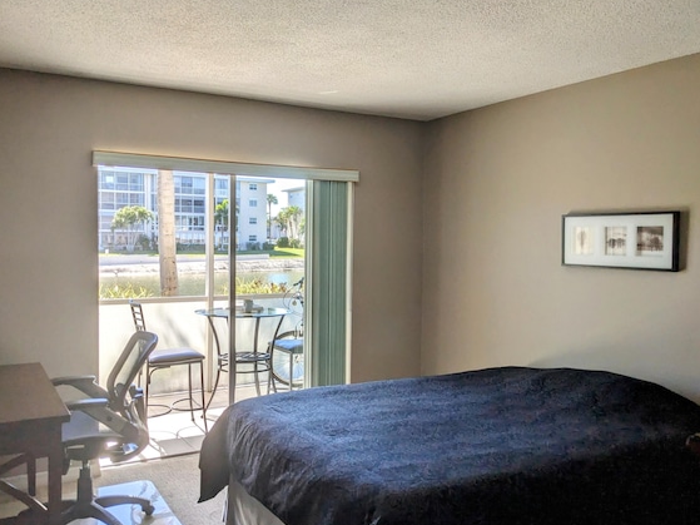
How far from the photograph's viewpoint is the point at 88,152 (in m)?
3.80

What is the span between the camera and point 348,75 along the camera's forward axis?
3.68 metres

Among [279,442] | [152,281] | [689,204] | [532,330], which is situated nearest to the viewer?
[279,442]

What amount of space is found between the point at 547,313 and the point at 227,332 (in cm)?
252

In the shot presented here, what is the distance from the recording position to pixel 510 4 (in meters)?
2.53

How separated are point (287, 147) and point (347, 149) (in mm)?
517

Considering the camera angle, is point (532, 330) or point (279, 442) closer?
point (279, 442)

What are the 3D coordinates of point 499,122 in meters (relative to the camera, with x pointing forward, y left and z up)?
(4.39, -1.06, 1.00)

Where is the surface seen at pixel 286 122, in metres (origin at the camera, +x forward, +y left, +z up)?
(4.51, 0.47, 1.03)

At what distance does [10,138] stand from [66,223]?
0.58 metres

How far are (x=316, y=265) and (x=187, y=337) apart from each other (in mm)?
1516

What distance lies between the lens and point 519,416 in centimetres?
303

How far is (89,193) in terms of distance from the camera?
3817 millimetres

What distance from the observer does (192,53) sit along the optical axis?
3237 millimetres

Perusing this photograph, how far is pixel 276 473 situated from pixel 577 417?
149 centimetres

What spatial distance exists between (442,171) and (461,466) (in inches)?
120

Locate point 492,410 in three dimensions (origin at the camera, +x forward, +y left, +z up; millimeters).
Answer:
(3144, -731, -757)

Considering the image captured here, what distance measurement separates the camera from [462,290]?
186 inches

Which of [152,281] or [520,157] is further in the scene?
[152,281]

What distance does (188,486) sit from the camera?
12.2 feet

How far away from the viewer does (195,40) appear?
303 centimetres

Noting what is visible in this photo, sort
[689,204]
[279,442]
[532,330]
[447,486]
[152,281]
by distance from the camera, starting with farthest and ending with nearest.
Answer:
1. [152,281]
2. [532,330]
3. [689,204]
4. [279,442]
5. [447,486]

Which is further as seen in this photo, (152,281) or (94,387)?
(152,281)
